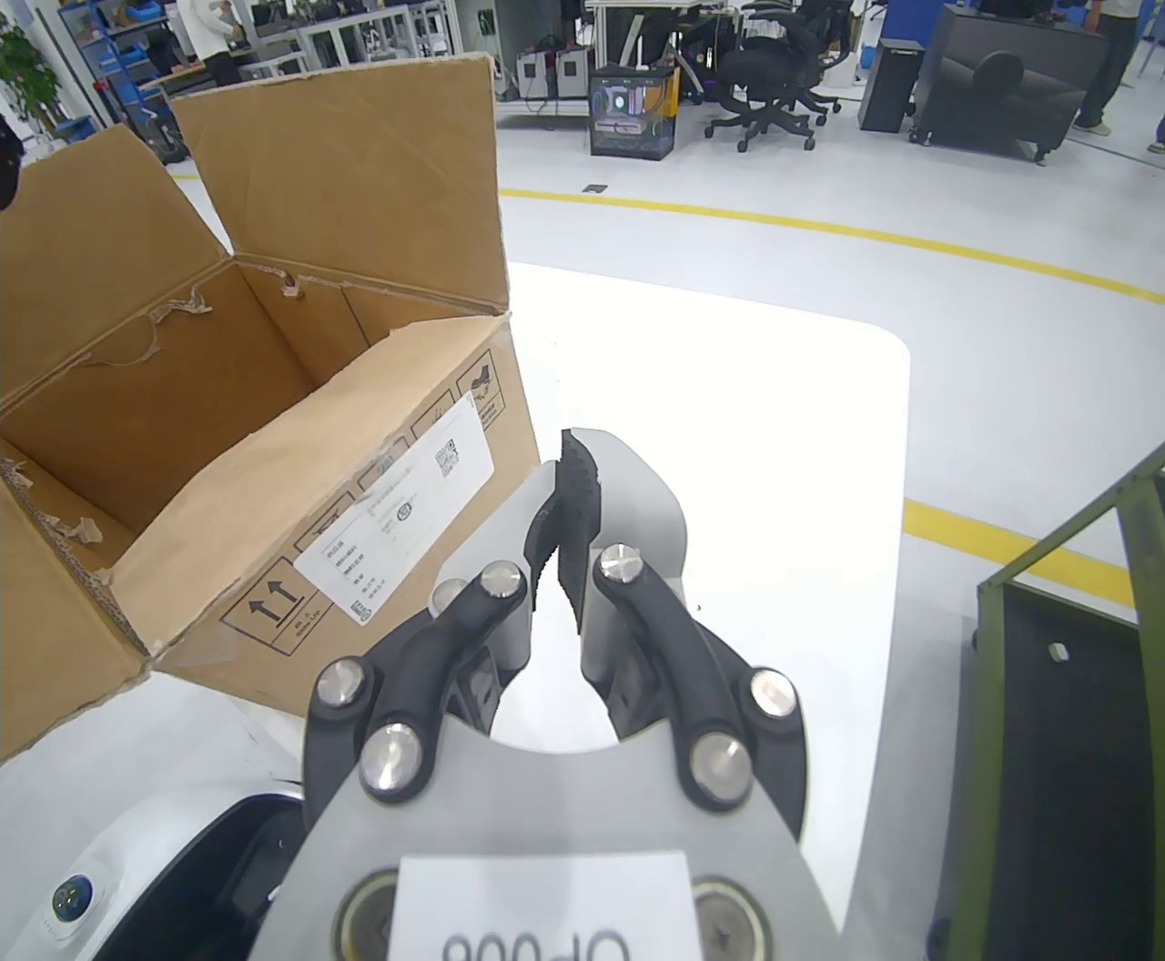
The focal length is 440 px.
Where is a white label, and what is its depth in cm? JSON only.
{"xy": [394, 511], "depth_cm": 23.7}
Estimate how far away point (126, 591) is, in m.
0.183
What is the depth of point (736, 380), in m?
0.437
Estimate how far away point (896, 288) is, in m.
1.603
